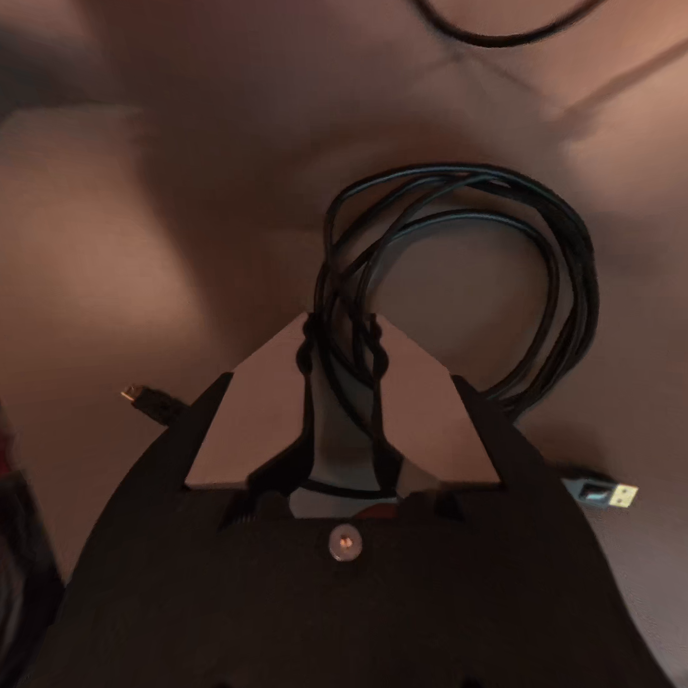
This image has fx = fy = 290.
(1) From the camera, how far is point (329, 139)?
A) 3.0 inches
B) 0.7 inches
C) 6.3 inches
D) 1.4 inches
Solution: C
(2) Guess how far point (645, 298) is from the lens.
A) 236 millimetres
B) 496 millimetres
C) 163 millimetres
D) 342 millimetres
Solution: C
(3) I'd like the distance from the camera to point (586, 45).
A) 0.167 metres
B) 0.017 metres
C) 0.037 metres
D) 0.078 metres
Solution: A
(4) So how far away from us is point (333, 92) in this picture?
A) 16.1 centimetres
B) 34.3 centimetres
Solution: A
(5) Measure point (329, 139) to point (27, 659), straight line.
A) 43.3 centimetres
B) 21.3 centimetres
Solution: A
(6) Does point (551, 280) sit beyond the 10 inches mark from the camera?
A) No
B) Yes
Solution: A
